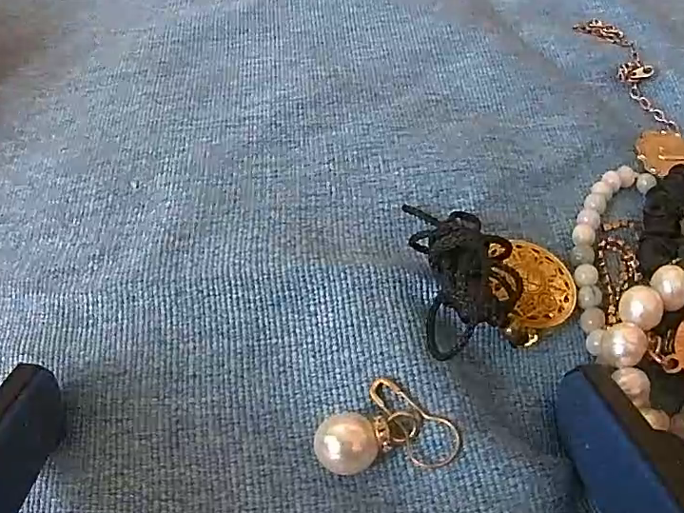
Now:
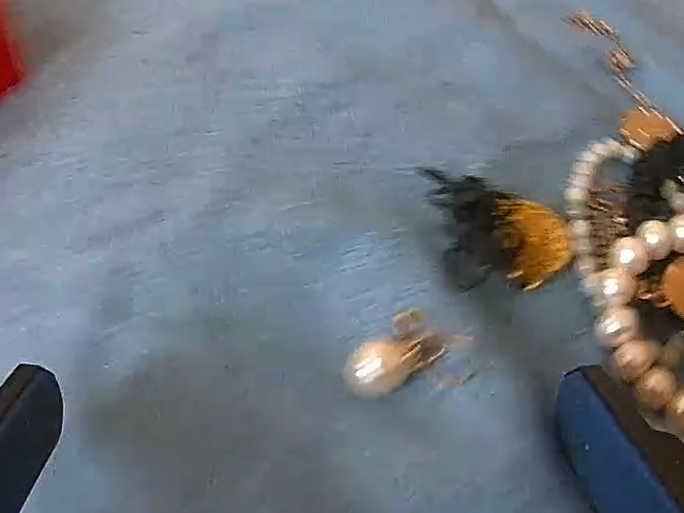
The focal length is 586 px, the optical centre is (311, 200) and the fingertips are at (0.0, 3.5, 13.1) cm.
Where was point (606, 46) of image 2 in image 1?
[619, 56]
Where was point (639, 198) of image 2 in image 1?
[655, 237]
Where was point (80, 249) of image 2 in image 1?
[32, 287]
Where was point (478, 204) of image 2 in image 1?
[466, 249]
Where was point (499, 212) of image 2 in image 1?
[494, 257]
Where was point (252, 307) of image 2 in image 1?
[211, 362]
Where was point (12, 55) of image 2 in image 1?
out of view
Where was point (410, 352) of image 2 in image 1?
[382, 429]
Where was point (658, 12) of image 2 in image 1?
[675, 19]
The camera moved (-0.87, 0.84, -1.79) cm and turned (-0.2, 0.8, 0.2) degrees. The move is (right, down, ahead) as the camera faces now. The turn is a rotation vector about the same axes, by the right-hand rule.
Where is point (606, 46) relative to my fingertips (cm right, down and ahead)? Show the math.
Same point in image 1: (619, 56)
Lens distortion: too large to triangulate
Depth ≈ 20.5 cm
Right of the camera ≈ 11.7 cm
Down from the camera ≈ -6.1 cm
Offset = (right, down, depth) − fingertips = (11.7, -6.1, 20.5) − (0.0, 3.5, 13.1) = (11.7, -9.6, 7.4) cm
Between the fingers? no
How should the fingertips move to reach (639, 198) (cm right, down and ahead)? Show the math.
Same point in image 1: (655, 237)
Lens distortion: too large to triangulate
Depth ≈ 14.9 cm
Right of the camera ≈ 9.4 cm
Down from the camera ≈ -0.1 cm
Offset = (right, down, depth) − fingertips = (9.4, -0.1, 14.9) − (0.0, 3.5, 13.1) = (9.4, -3.6, 1.8) cm
Between the fingers? no
